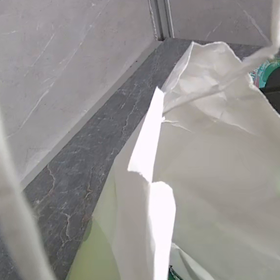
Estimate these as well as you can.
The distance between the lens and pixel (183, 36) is eighty-three centimetres.
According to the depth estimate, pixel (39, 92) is fifty-seven centimetres from the camera.
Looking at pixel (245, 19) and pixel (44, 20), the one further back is pixel (245, 19).
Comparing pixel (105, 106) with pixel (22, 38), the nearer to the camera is pixel (22, 38).
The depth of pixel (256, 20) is seventy-one centimetres.
